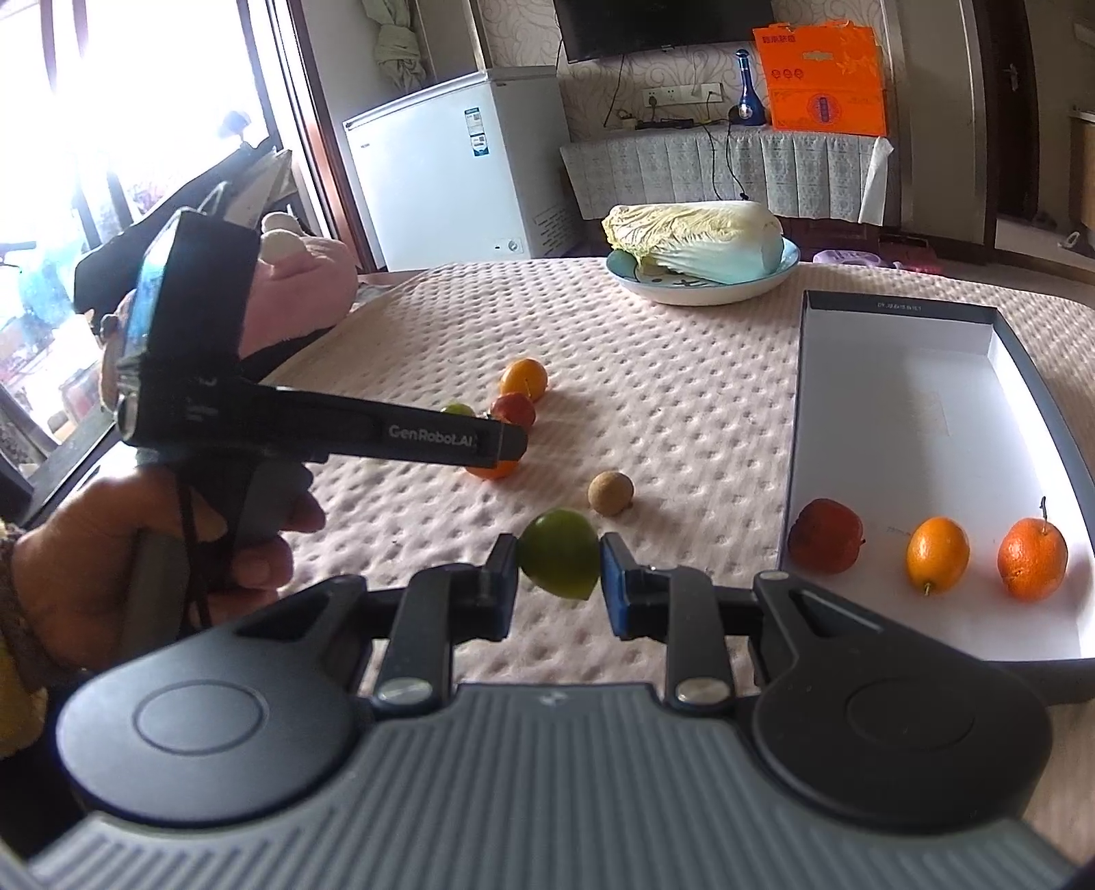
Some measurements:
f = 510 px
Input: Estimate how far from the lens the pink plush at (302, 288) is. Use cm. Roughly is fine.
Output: About 55 cm
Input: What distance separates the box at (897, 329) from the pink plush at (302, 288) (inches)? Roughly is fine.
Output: About 24 in
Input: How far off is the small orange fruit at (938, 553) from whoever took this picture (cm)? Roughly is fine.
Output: About 16 cm
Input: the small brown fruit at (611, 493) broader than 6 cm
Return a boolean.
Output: False
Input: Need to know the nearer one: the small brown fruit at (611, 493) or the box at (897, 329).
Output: The small brown fruit
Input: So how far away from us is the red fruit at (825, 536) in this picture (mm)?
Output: About 190 mm
